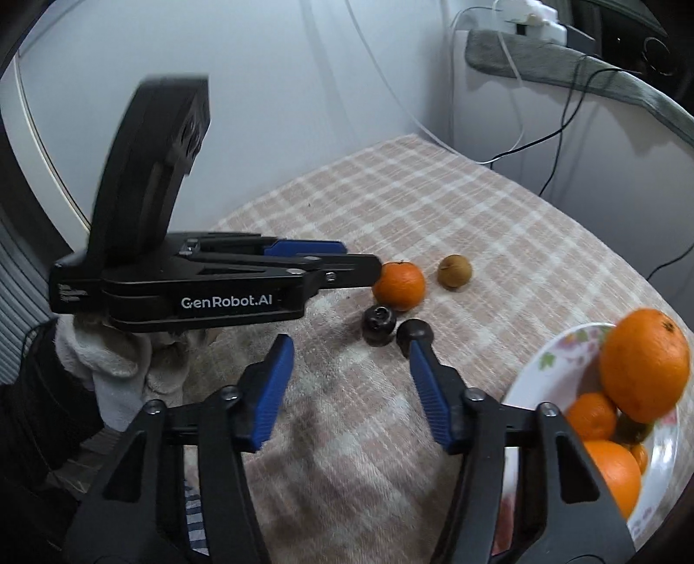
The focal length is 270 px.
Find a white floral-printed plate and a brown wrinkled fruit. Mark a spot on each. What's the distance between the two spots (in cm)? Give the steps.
White floral-printed plate: pixel (562, 371), depth ≈ 11.8 cm
Brown wrinkled fruit: pixel (454, 269), depth ≈ 18.9 cm
Difference across the image ≈ 8.4 cm
Depth difference = 18.9 - 11.8 = 7.1 cm
Total distance = sqrt(difference across the image^2 + depth difference^2) = sqrt(8.4^2 + 7.1^2) = 11.0 cm
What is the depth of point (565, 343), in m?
0.121
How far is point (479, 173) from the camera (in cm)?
29.5
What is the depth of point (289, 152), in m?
0.331
